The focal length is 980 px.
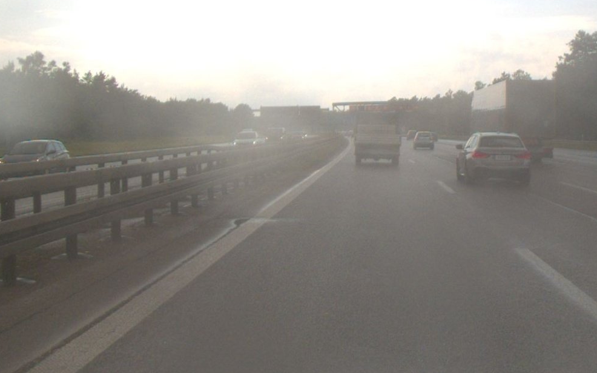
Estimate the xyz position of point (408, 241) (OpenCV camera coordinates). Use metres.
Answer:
(1.53, 0.74, 13.62)

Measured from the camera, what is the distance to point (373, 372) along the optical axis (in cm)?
627

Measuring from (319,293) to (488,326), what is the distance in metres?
2.10

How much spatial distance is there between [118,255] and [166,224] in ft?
12.4

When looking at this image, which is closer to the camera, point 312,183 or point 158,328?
point 158,328

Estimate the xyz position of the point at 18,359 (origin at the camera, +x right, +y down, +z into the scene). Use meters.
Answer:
(-1.85, 1.09, 6.80)

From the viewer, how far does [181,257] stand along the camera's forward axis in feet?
40.3

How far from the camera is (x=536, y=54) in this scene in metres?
47.0

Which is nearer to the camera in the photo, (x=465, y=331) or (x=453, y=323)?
(x=465, y=331)

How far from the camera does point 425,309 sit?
8.44 metres

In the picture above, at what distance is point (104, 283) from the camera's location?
10.4m

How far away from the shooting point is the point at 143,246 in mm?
13286

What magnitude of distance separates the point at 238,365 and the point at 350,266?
4679 millimetres

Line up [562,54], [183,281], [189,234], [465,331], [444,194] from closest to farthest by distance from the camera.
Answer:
[465,331]
[183,281]
[189,234]
[444,194]
[562,54]

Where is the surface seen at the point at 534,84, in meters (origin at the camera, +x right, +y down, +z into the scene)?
(11.59, -4.78, 47.20)

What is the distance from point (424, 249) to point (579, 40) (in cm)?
3653

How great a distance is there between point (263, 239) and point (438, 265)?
144 inches

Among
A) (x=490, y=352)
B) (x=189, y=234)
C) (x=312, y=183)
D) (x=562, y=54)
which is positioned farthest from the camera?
(x=562, y=54)

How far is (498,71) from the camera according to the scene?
47350 mm

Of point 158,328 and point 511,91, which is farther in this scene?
point 511,91

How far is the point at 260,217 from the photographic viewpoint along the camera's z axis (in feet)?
57.2

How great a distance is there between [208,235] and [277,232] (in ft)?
3.28

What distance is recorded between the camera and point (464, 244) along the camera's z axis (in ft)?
43.7
